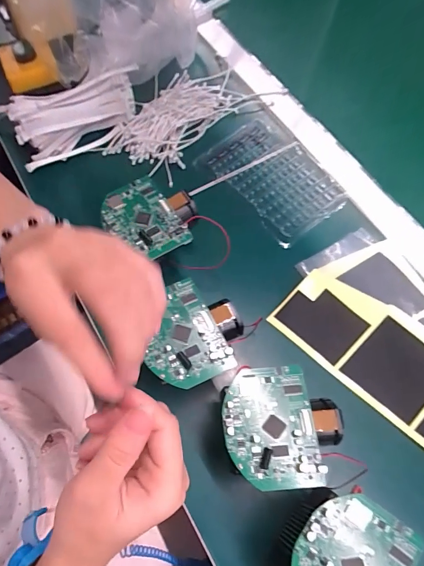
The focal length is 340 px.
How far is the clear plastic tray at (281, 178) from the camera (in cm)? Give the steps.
Endpoints: (226, 136), (319, 223)
Actual size ≈ 16.1 cm
Apparent size = √((319 - 226)² + (223 - 136)²) = 127 px
Distance from the camera = focal length · actual size / apparent size = 340 · 16.1 / 127 = 43.1 cm
